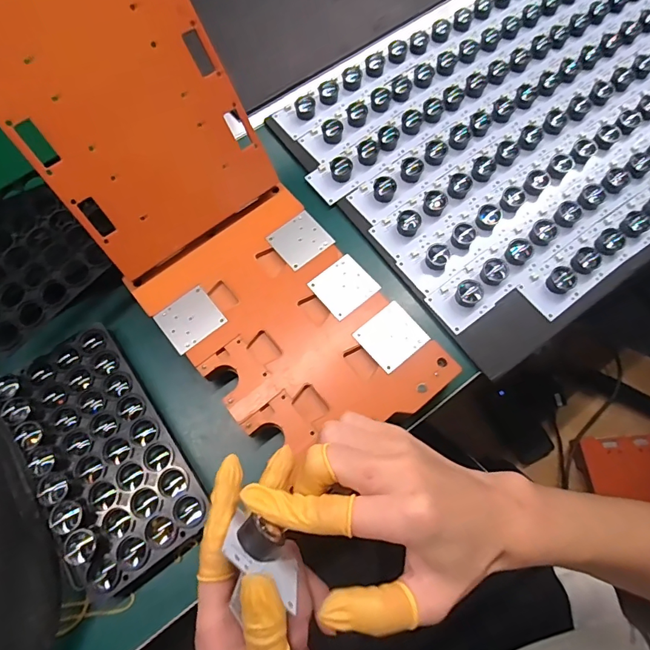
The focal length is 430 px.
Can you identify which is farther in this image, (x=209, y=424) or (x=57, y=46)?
(x=209, y=424)

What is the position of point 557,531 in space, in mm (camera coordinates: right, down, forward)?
(144, 128, 271)

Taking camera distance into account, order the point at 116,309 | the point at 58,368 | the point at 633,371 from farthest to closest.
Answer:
the point at 633,371 > the point at 116,309 > the point at 58,368

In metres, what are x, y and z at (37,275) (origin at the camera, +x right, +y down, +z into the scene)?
(-0.239, -0.041, 0.351)

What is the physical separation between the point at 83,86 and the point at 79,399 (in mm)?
239

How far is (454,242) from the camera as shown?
41.5 cm

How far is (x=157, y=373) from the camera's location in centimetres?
38.6

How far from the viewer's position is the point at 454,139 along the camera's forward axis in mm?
446

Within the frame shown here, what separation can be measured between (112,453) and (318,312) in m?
0.20

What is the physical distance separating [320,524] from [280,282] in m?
0.21

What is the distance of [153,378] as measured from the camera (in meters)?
0.38

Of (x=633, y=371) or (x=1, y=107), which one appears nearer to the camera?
(x=1, y=107)

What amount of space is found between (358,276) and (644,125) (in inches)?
14.19

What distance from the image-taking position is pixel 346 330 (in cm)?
36.1

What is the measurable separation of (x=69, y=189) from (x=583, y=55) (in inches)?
21.63

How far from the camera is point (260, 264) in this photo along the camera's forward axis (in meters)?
0.38

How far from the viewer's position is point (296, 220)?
397 mm

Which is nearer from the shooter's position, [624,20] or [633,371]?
[624,20]

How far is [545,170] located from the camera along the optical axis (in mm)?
444

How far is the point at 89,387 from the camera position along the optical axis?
35.6 centimetres

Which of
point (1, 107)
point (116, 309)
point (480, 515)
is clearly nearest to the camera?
point (480, 515)

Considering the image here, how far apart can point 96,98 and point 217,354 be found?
0.681 ft

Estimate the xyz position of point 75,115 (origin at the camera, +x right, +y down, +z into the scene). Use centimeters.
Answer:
(-17.8, -14.9, 30.1)
